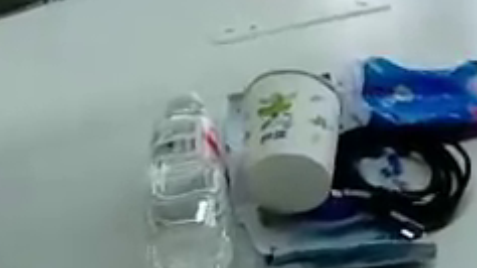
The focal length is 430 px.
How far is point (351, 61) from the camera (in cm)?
49.7
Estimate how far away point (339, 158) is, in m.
0.305
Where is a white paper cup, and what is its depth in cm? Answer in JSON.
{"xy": [290, 105], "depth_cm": 27.2}
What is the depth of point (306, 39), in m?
0.565
